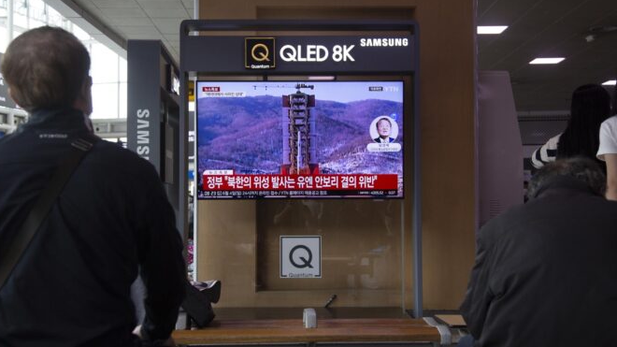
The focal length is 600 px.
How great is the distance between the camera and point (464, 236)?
3857mm

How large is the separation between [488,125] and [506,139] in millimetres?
146

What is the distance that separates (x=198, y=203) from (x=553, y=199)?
8.02ft

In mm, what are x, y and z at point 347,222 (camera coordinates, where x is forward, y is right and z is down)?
(3914, 253, 317)

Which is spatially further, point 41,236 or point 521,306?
point 521,306

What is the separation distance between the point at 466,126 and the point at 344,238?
3.49 ft

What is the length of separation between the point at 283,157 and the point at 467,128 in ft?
4.01

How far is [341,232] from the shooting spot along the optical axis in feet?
12.8

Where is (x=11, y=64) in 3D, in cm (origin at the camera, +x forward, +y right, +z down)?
(138, -68, -25)

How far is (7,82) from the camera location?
4.64 feet

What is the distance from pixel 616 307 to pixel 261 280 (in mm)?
2484

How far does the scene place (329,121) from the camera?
142 inches

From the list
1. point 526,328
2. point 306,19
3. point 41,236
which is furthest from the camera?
point 306,19

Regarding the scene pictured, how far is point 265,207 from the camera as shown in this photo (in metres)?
3.91

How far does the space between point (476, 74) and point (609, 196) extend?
162 centimetres

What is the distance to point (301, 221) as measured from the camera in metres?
3.90

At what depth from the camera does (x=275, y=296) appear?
3.85 m

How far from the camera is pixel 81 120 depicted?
4.70ft

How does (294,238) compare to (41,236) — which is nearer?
(41,236)

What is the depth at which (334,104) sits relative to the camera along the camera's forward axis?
360 centimetres

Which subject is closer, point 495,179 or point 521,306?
point 521,306

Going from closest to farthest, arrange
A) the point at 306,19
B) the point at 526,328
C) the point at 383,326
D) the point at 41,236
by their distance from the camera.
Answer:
the point at 41,236 < the point at 526,328 < the point at 383,326 < the point at 306,19

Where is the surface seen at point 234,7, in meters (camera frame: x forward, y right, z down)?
(3.84, -0.48, -1.06)
